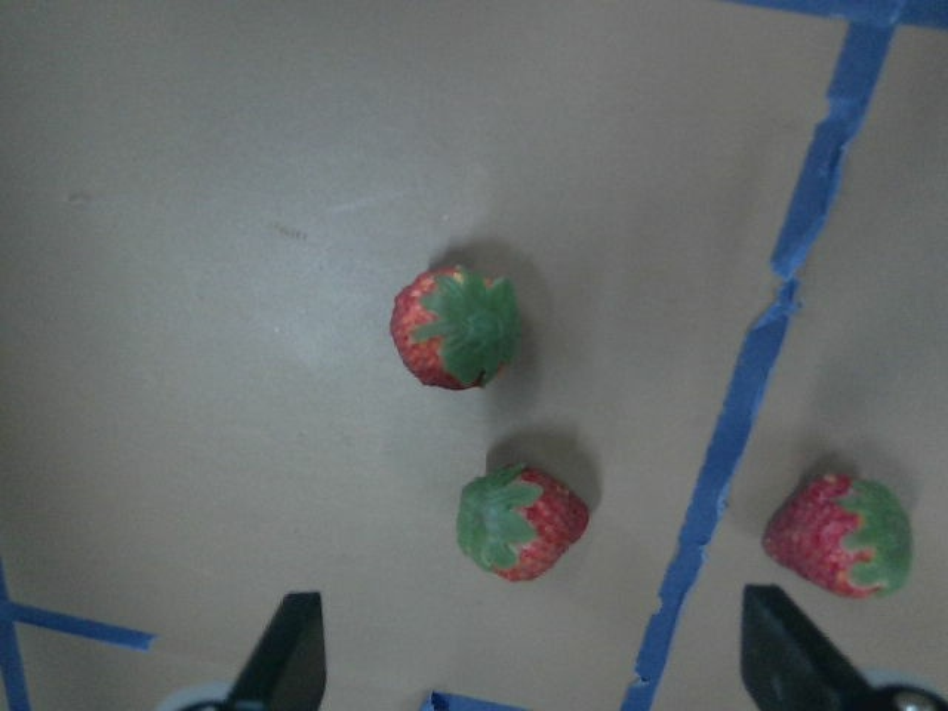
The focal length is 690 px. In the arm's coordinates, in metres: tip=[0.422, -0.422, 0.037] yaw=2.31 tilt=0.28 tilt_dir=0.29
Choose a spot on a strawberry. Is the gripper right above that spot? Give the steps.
Strawberry: pixel (522, 517)
Spot straight below the gripper: (533, 553)
Error right in the image ~ -0.003 m
Error up in the image ~ 0.008 m
Image right, in the arm's axes = (cos(yaw), sin(yaw)) = (cos(2.31), sin(2.31)) = (-0.674, 0.739)
Image up, in the arm's axes = (-sin(yaw), cos(yaw)) = (-0.739, -0.674)
Move = error right * image right + error up * image up = -0.003 * (-0.674, 0.739) + 0.008 * (-0.739, -0.674) = (-0.004, -0.008) m
Goal = tip + move = (0.422, -0.422) + (-0.004, -0.008) = (0.418, -0.430) m
Length of the move = sqrt((-0.004)**2 + (-0.008)**2) = 0.009 m
Lined up (within 0.02 m)? 0.009 < 0.02, so yes
